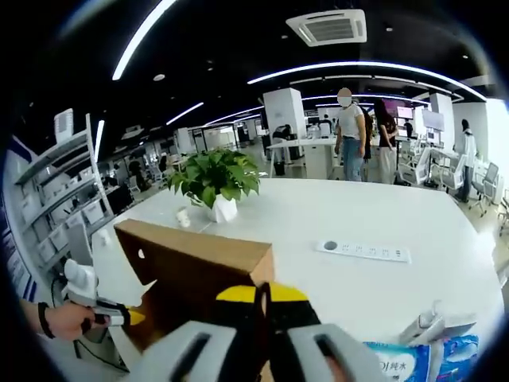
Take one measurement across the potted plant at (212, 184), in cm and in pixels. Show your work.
Real size ≈ 28.4 cm
Opposite edges: (193, 204), (243, 154)
Apparent size = √((243 − 193)² + (204 − 154)²) = 71 px
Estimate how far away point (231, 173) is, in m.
0.601
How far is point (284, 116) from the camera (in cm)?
492.5
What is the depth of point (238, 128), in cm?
574.2
